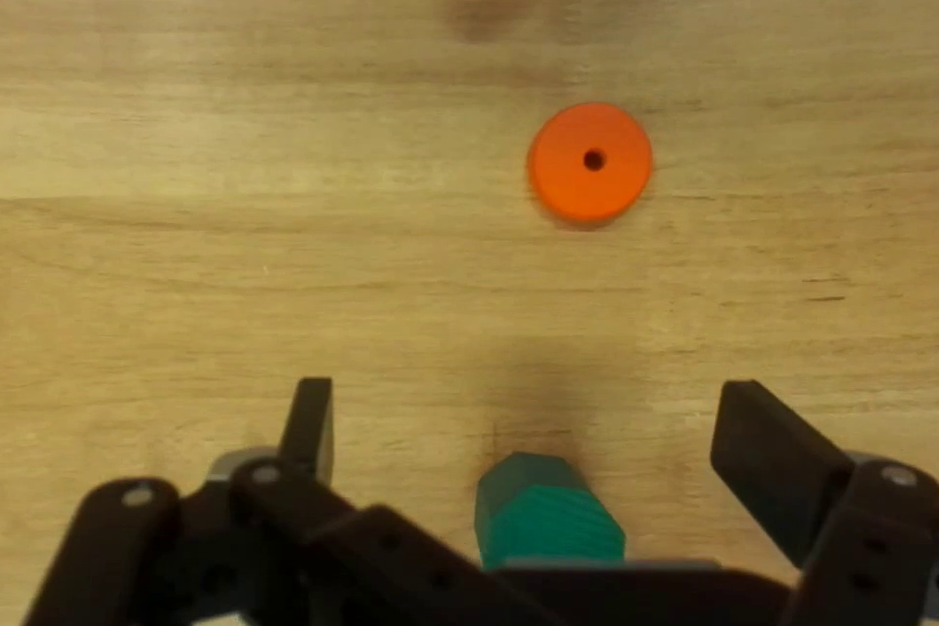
> How broad is the orange disc at x=592, y=143?
A. 0.037 metres
B. 0.061 metres
C. 0.100 metres
D. 0.164 metres
A.
> Which sits closer to the camera, the eight-sided green block at x=544, y=521 or the orange disc at x=592, y=143, in this frame?
A. the orange disc
B. the eight-sided green block
B.
